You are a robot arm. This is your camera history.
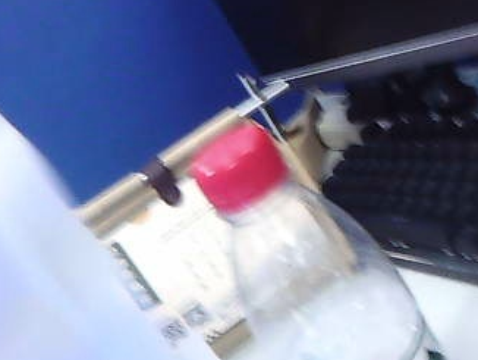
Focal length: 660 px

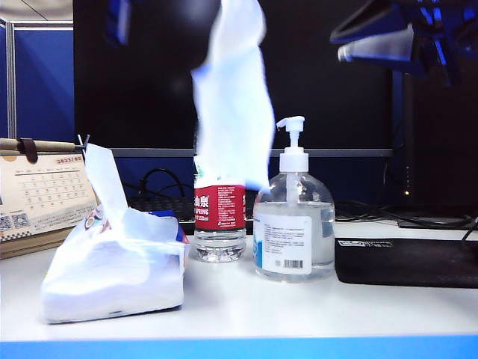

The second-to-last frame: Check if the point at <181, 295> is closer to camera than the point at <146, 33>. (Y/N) Y
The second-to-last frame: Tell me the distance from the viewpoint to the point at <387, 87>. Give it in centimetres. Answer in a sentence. From where the picture was taken, the point at <387, 87> is about 61.9 centimeters away.
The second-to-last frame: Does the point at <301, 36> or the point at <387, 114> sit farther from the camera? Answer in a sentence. Seen from the camera, of the point at <301, 36> and the point at <387, 114> the further one is the point at <387, 114>.
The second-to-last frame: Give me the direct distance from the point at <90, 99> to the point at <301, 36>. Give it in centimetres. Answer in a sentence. The direct distance between the point at <90, 99> and the point at <301, 36> works out to 30.7 centimeters.
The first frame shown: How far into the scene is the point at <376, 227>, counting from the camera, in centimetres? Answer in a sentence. Measured from the camera, the point at <376, 227> is 51.2 centimeters away.
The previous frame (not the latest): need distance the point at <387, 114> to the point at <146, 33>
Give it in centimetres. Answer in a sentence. Measured point to point, the point at <387, 114> and the point at <146, 33> are 29.2 centimeters apart.
